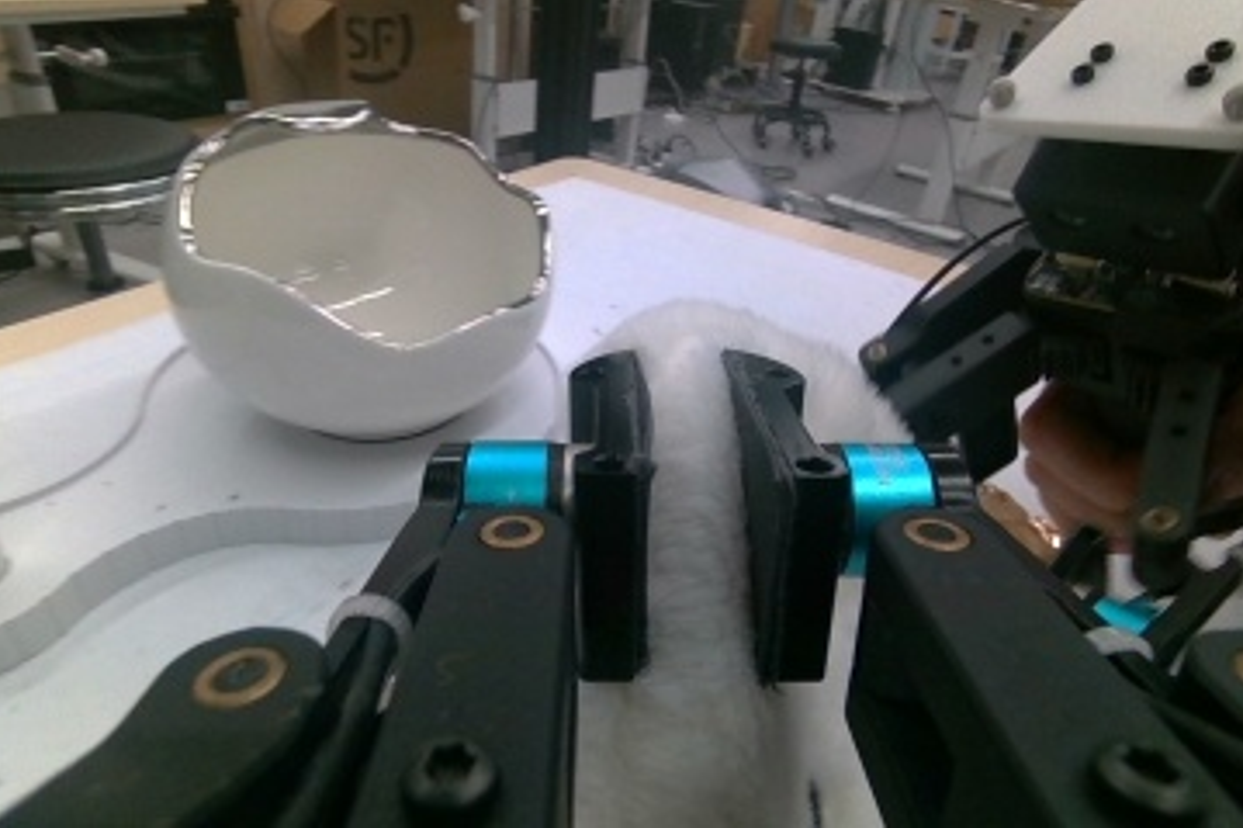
### Looking at the picture, what's the actual width of the bowl seen at (354, 258)? Measure in m. Digits only.
0.129

### If I'm looking through this camera, how far away is the bowl seen at (354, 258)? Measure in m. Digits only.
0.327

### Distance of the toy seen at (694, 725) from the lens? Measure in m. Digits only.
0.086

